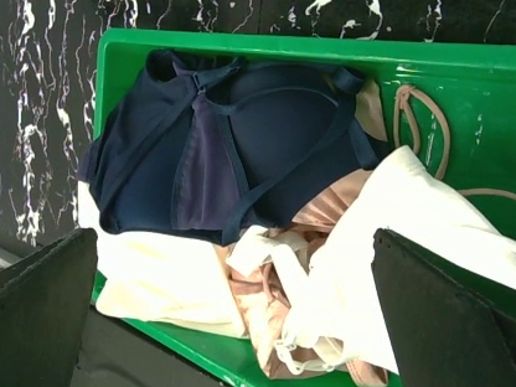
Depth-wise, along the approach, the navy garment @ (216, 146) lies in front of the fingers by 5.7 in.
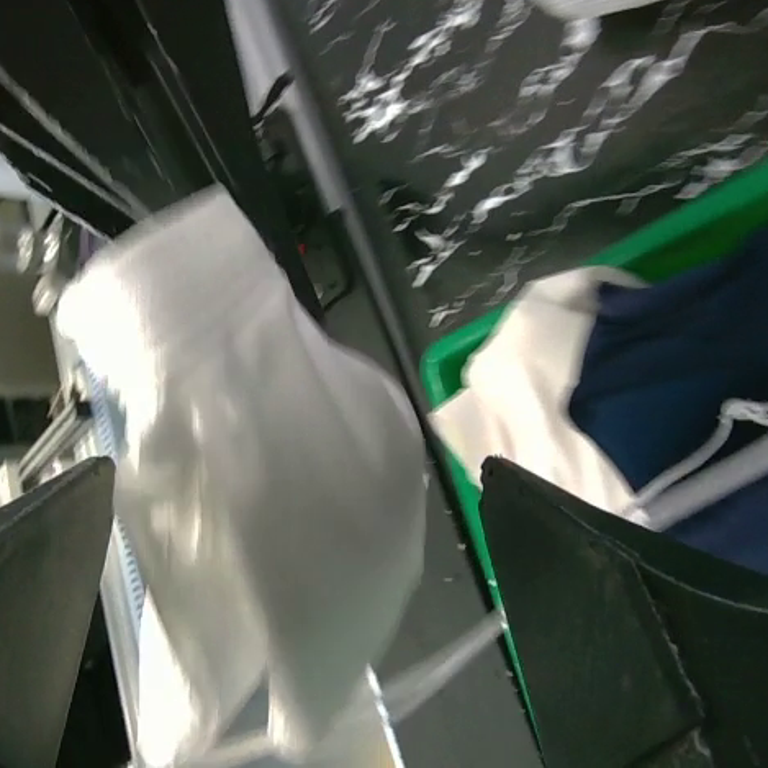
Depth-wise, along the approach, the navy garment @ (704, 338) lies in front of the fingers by 4.1 in.
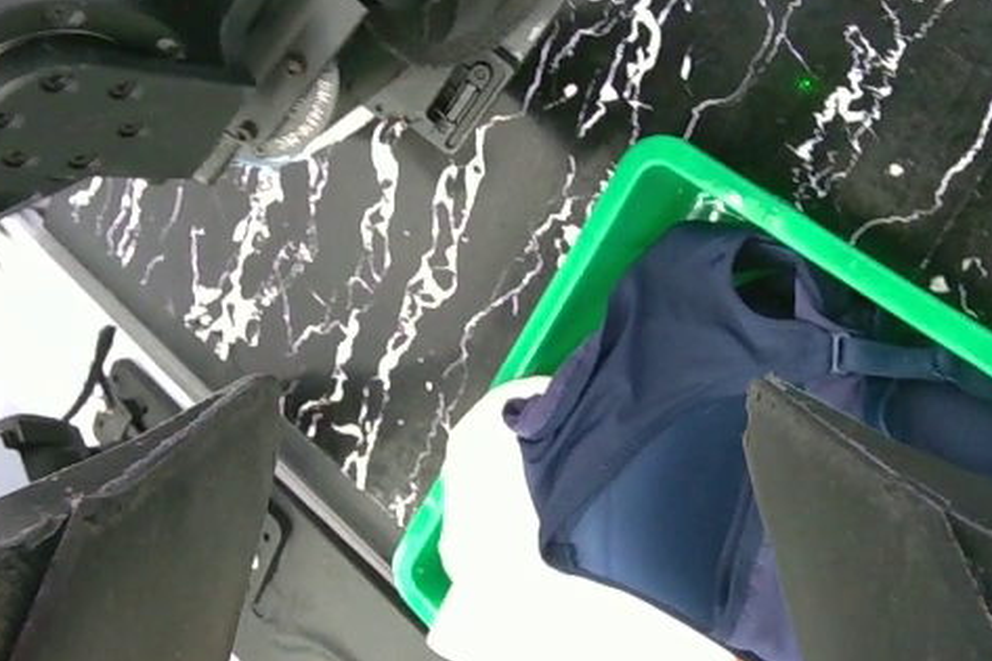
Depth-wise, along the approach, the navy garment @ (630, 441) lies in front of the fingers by 2.8 in.
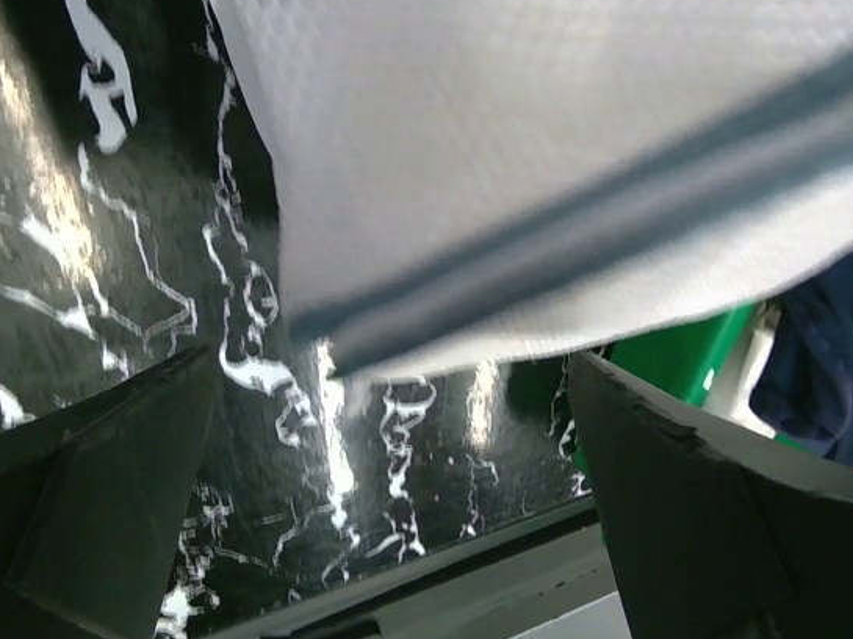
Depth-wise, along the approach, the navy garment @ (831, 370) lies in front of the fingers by 1.8 in.
